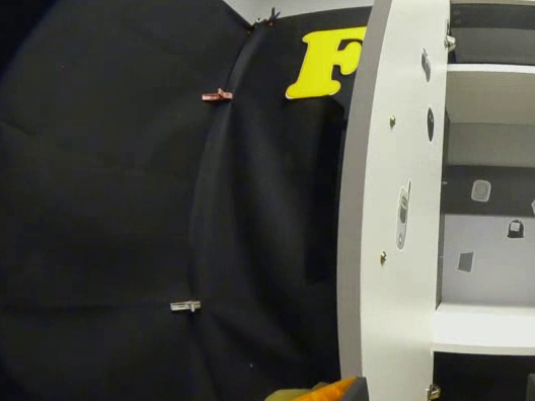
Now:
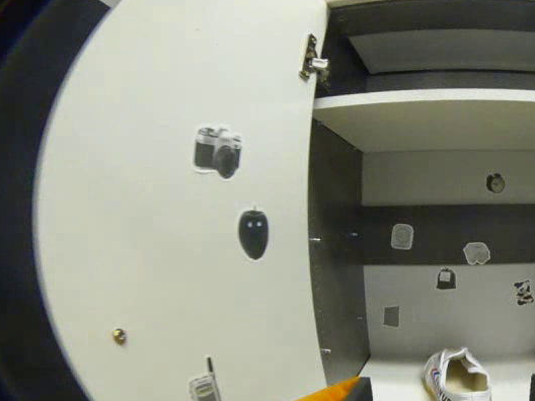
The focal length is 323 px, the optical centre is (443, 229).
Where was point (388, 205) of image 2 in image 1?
[470, 164]
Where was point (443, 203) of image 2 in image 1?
[516, 166]
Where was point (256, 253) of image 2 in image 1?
[427, 142]
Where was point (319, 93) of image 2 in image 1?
[443, 63]
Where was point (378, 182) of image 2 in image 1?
[463, 147]
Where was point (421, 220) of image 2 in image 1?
[497, 178]
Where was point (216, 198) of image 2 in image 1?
[420, 94]
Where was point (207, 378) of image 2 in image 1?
[402, 200]
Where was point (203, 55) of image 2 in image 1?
[420, 9]
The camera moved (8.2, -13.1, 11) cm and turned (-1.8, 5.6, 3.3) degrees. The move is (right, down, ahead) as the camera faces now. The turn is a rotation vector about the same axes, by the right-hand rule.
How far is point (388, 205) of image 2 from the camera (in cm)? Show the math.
In image 1: (470, 164)
Lens distortion: too large to triangulate
Estimated depth ≈ 57.5 cm
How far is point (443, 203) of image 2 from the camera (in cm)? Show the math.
In image 1: (516, 166)
Lens distortion: too large to triangulate
Estimated depth ≈ 57.4 cm
